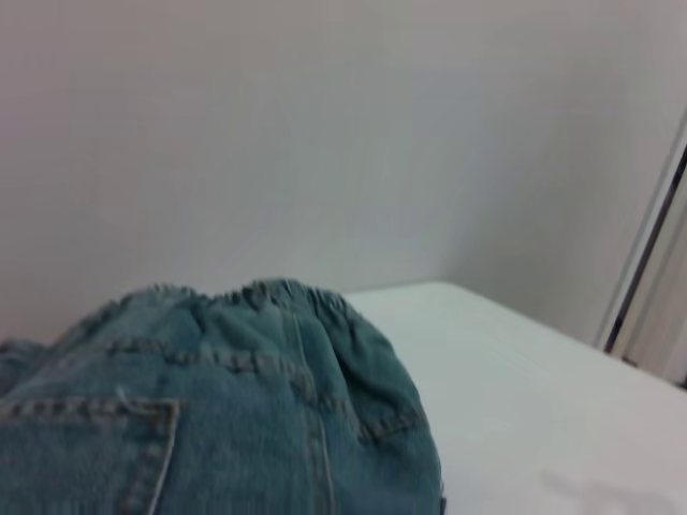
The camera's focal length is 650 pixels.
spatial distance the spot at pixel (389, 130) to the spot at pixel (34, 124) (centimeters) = 30.5
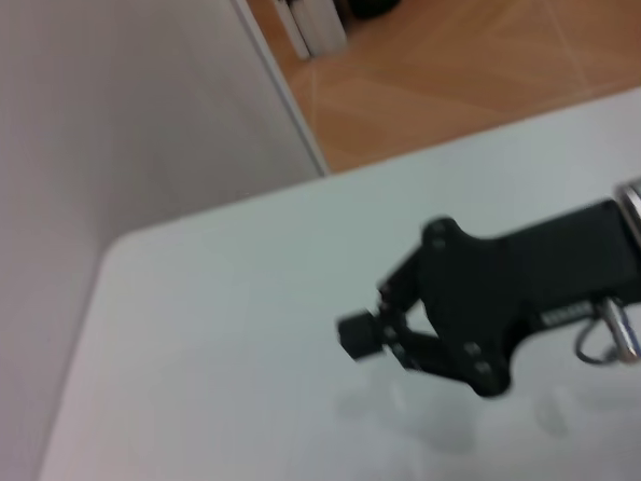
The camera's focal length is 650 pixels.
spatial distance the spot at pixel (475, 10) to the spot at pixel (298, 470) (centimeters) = 185.2
